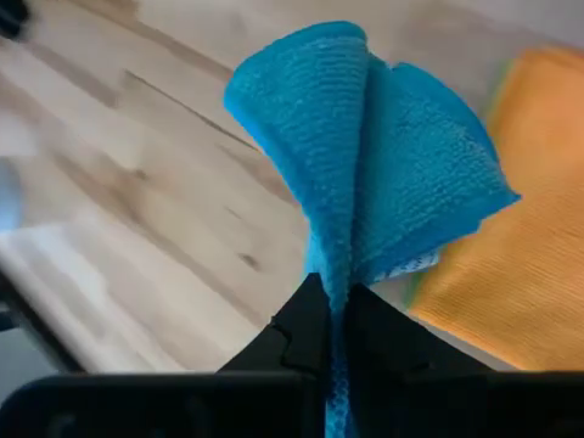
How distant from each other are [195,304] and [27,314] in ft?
1.048

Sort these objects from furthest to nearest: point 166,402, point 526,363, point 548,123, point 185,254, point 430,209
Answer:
point 185,254, point 526,363, point 548,123, point 430,209, point 166,402

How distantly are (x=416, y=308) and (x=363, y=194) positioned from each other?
141 mm

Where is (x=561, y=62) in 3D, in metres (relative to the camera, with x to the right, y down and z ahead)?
(0.121, -0.070, 0.174)

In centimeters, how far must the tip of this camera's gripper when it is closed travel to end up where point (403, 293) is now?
15.9

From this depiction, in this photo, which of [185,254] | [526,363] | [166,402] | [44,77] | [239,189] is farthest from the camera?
[44,77]

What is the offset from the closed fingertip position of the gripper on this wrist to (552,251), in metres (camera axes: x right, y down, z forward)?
(0.114, -0.005, 0.077)

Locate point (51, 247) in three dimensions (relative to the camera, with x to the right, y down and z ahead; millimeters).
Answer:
(-296, 35, 484)

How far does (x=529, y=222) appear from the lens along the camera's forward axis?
188mm

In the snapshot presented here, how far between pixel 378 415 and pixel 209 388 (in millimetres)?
42

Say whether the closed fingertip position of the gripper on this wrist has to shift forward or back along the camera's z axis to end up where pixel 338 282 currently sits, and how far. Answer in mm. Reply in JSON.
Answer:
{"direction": "back", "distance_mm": 20}

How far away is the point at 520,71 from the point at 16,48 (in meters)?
0.522

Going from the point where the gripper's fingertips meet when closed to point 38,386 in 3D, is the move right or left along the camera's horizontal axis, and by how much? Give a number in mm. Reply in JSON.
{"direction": "left", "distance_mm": 34}

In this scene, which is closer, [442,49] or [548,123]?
[548,123]

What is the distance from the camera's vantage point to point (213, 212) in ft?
1.089

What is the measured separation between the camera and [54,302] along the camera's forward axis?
50.3 centimetres

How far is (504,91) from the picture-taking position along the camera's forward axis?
7.40 inches

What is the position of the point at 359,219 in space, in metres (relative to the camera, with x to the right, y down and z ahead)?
(0.017, 0.000, 0.101)

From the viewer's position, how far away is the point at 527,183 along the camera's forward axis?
0.184 m

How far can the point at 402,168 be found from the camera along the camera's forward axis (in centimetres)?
10.4

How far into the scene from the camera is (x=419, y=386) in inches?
2.00

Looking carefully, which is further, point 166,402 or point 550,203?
point 550,203

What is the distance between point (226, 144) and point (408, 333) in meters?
0.266

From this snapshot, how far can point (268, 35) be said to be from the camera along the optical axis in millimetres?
279

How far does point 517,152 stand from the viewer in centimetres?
18.3

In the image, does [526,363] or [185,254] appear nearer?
[526,363]

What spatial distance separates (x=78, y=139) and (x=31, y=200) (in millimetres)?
138
